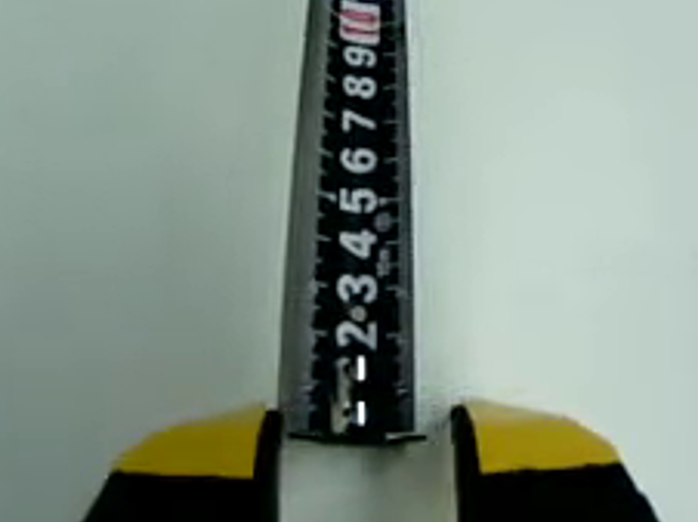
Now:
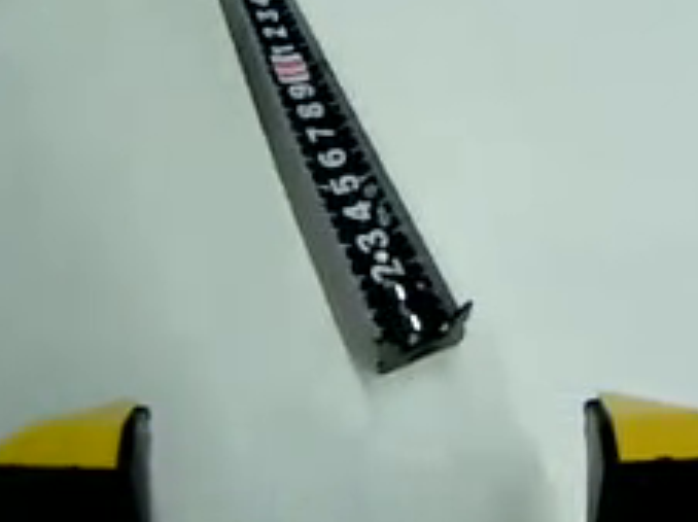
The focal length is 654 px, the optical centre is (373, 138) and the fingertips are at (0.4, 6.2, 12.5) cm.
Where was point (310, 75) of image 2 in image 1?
[379, 39]
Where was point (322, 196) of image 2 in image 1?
[325, 170]
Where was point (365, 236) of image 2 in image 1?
[353, 230]
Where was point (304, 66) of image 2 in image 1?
[377, 25]
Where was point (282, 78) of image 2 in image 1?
[343, 33]
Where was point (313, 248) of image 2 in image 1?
[295, 203]
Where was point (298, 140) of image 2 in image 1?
[328, 109]
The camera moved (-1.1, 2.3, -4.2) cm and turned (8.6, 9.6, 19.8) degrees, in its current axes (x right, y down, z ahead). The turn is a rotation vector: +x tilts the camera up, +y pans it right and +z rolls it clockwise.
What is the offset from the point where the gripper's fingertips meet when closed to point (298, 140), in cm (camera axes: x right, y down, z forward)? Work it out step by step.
Same point in image 1: (328, 109)
Lens distortion: small
With the camera's turn undone = (328, 109) rotated by (-8.6, -9.6, -19.8) degrees = (227, 243)
Disparity in y = 243 - 140 = 103 px
Pixels from centre = 243 - 138 = 105 px
Depth = (focal length · move down - pixels from centre · move ahead) / disparity = (654 · 2.3 - 105 · (-4.2)) / 103 = (1504.2 - (-441)) / 103 = 1945.2 / 103 = 18.9 cm
Right of the camera = (x - centre x) · depth / focal length = (298 - 373) · 18.9 / 654 = -2.2 cm
Down from the camera = (y - centre y) · depth / focal length = (140 - 138) · 18.9 / 654 = 0.1 cm
Offset = (right, down, depth) - fingertips = (-2.2, 0.1, 18.9) - (0.4, 6.2, 12.5) = (-2.6, -6.1, 6.4) cm
Between the fingers? no
